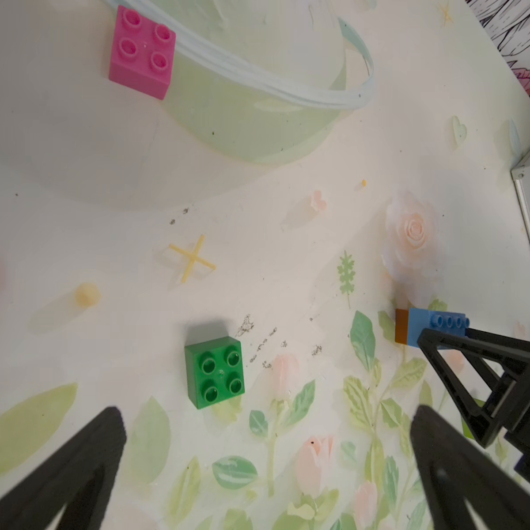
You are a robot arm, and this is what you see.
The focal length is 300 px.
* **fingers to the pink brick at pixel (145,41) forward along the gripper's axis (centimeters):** 14.0
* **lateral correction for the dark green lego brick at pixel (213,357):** left
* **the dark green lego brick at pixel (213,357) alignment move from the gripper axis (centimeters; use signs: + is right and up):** -3.4, -4.4
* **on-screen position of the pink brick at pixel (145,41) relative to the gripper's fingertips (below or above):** above
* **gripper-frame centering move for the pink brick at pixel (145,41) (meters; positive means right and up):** -0.071, 0.114
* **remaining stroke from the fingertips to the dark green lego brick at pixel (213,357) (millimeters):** 72
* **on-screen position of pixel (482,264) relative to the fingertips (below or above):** above
